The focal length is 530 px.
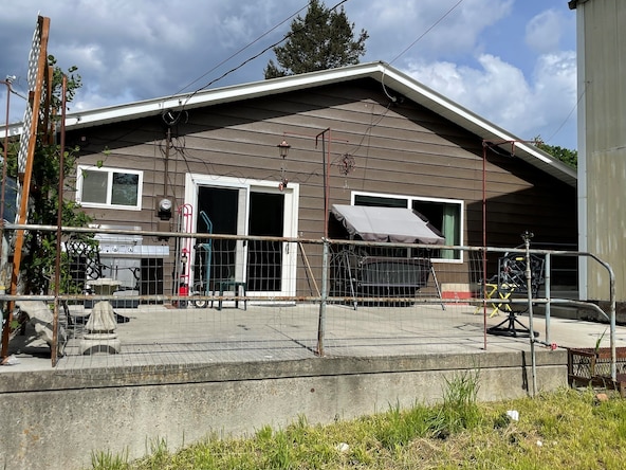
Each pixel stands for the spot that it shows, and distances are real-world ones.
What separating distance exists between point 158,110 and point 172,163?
80 centimetres

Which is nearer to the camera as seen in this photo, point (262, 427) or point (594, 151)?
point (262, 427)

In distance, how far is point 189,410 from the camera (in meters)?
3.52

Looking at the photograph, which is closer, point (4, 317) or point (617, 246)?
point (4, 317)

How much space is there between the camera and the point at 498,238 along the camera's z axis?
1016 centimetres

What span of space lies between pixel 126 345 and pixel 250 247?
4192 millimetres

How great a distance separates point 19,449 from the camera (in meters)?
3.12

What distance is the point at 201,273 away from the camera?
750cm

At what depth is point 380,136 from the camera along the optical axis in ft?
30.8

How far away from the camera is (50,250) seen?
448cm

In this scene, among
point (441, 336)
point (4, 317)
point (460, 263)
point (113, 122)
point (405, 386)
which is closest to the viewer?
point (4, 317)

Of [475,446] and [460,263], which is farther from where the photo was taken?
[460,263]

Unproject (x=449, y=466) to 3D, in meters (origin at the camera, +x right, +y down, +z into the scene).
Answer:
(0.86, 1.46, 3.37)

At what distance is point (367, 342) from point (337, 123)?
17.2 ft

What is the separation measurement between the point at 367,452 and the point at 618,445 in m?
1.76

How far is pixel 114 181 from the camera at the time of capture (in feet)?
25.4

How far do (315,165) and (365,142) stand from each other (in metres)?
1.07

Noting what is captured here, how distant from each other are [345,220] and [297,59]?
75.2 feet

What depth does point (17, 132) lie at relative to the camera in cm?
666

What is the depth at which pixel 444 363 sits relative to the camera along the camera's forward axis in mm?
4207

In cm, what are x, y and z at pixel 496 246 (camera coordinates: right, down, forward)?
(346, 21, 1002)

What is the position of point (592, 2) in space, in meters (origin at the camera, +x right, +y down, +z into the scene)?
(4.49, -3.72, 8.46)

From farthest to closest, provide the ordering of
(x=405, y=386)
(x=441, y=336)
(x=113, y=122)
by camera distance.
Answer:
(x=113, y=122) → (x=441, y=336) → (x=405, y=386)
